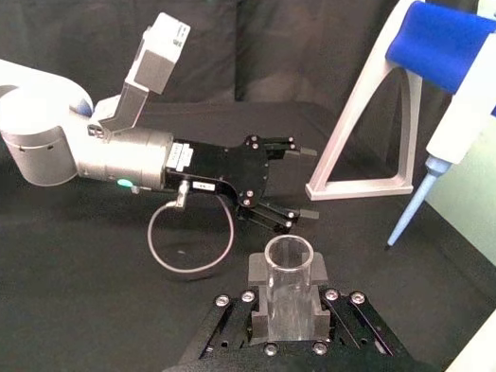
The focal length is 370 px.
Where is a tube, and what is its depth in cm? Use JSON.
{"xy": [289, 253], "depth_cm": 15.0}
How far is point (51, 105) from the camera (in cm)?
32.6
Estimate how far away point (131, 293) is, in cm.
35.7
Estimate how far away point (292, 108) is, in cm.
81.2
